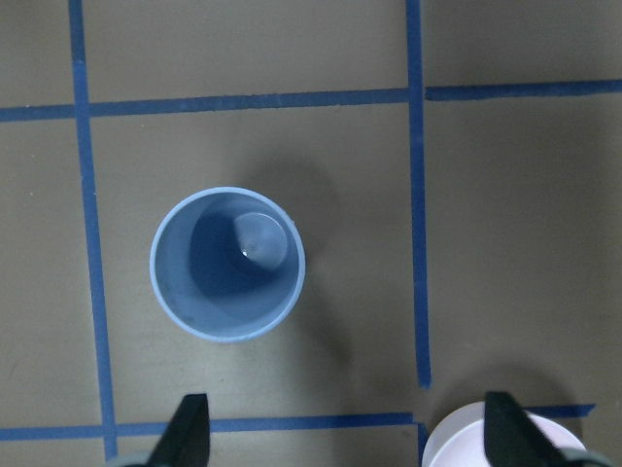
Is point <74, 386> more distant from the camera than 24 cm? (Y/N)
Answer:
Y
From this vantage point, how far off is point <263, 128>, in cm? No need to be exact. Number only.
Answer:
32
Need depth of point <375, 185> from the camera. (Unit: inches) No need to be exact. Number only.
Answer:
13
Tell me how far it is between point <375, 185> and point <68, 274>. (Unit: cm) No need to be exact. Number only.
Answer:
24
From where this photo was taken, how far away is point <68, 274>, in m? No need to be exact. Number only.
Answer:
0.33
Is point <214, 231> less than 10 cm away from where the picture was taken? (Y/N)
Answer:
N
